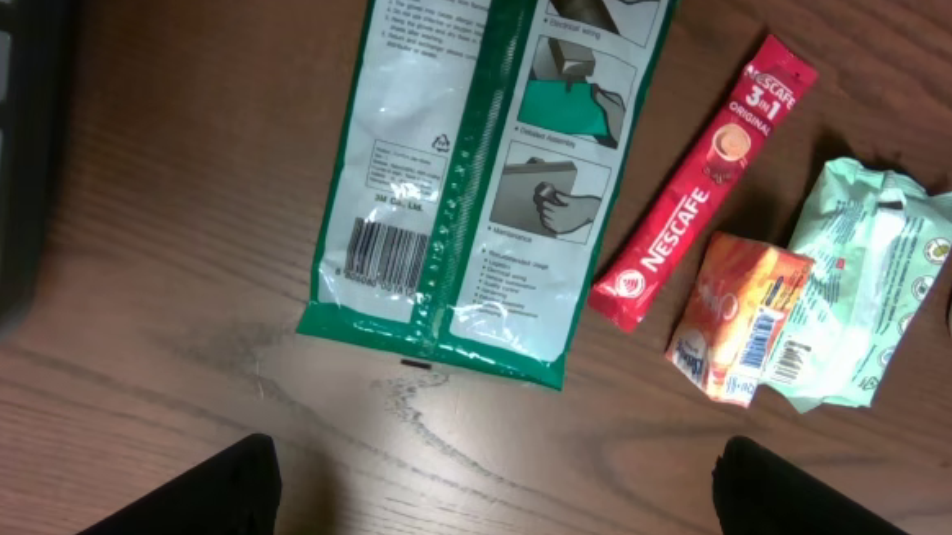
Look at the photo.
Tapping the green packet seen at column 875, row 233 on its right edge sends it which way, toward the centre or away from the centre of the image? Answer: Toward the centre
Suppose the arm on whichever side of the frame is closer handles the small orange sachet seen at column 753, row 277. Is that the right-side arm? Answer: Yes
